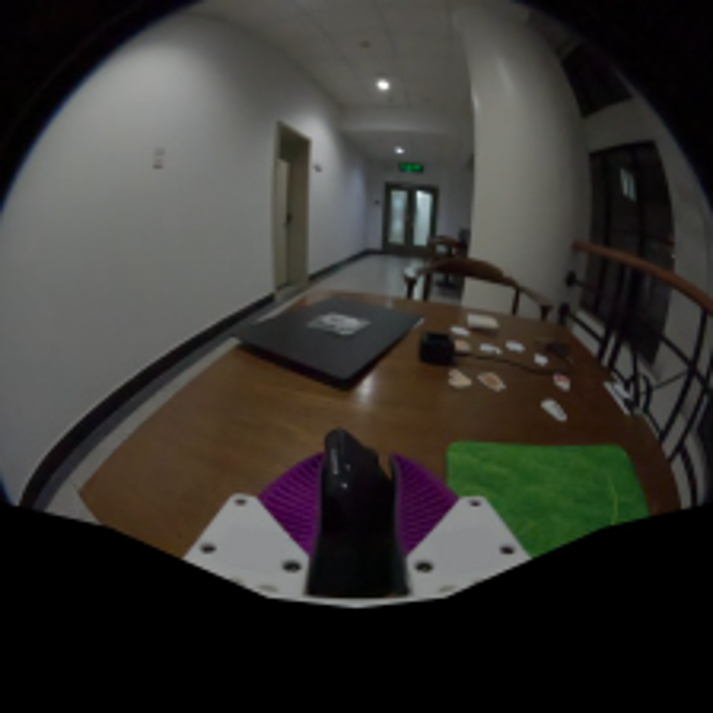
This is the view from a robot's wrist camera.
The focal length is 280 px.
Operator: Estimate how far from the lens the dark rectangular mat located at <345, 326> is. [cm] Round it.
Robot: 48 cm, roughly.
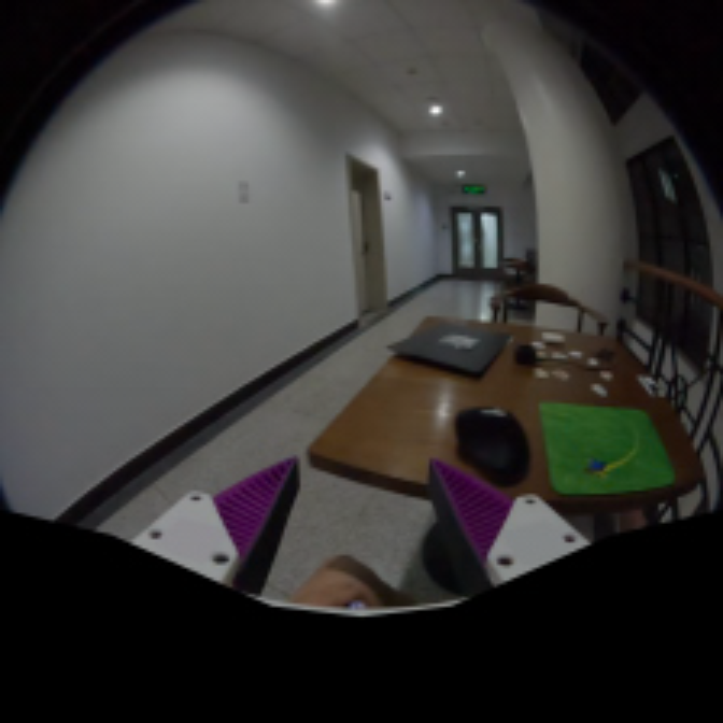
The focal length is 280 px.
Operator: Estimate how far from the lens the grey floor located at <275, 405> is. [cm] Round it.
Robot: 192 cm, roughly.
